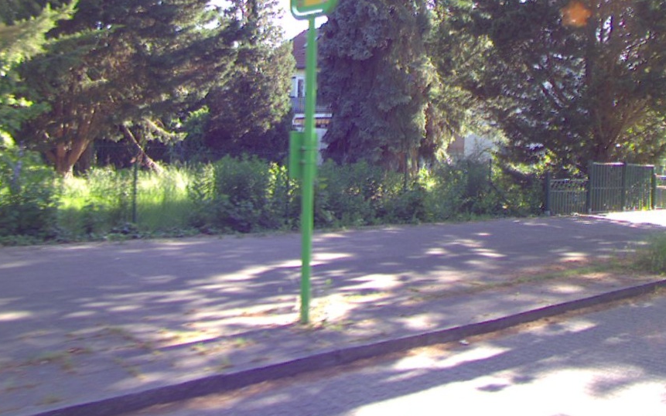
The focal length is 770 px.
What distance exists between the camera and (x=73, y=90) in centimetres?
2199

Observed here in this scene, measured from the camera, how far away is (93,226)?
11.0 meters

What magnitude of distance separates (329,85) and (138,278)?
18.7 meters

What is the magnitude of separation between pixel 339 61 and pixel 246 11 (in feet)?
26.2

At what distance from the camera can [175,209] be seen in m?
11.9

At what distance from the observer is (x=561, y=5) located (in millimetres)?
17873

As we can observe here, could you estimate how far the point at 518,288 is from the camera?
7950 millimetres

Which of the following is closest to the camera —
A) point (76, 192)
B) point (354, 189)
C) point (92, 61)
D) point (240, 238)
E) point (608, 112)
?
point (240, 238)

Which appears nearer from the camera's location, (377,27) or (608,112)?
(608,112)

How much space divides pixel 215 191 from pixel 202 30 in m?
13.2

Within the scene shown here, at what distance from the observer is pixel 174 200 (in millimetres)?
13922

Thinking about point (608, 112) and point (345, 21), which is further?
point (345, 21)

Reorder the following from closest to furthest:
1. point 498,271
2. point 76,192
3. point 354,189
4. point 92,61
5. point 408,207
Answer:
point 498,271, point 76,192, point 408,207, point 354,189, point 92,61

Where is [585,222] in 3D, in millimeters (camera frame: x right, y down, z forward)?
(4766, 238, 15151)

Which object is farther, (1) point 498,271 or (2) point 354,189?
(2) point 354,189

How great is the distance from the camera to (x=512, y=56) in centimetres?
1949

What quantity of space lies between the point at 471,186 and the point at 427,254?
315 inches

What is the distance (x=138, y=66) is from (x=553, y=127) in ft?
36.8

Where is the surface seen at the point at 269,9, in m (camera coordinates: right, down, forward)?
(-2.70, -8.08, 32.02)

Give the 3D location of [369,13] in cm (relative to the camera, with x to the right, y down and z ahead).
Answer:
(111, -585, 2386)

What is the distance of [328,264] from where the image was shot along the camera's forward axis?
28.2ft

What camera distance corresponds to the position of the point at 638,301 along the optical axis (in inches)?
329

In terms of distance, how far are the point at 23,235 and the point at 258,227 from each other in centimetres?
366
